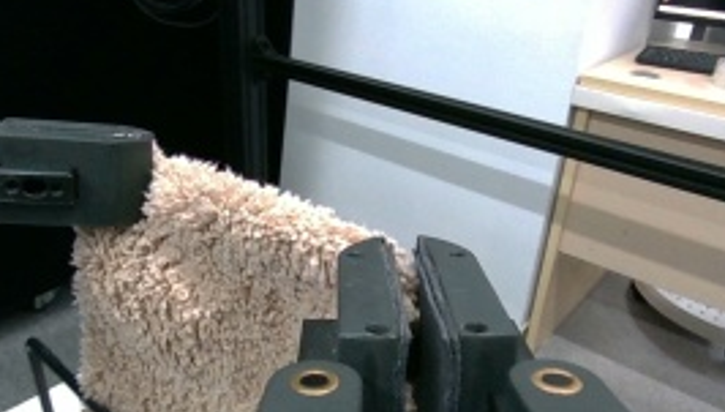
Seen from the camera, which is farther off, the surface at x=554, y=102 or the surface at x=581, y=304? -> The surface at x=581, y=304.
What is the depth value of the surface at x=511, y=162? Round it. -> Roughly 5 feet.
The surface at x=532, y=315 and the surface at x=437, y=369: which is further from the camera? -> The surface at x=532, y=315.
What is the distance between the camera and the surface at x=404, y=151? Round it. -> Roughly 5 feet.
